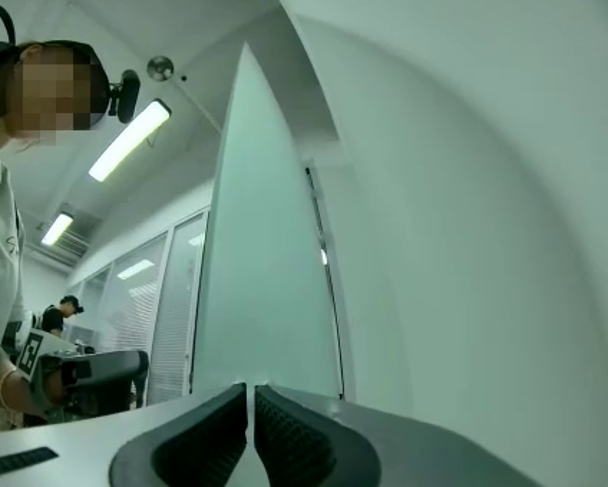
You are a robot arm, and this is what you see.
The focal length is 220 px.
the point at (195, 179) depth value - 2018 millimeters.
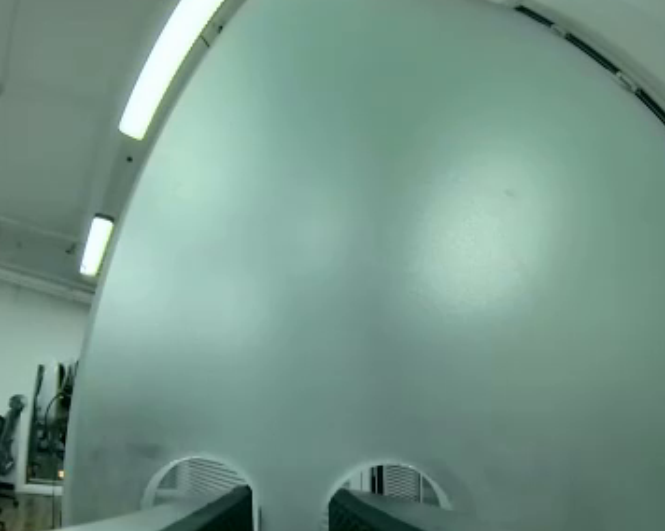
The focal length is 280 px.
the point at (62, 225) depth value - 2899 millimeters.
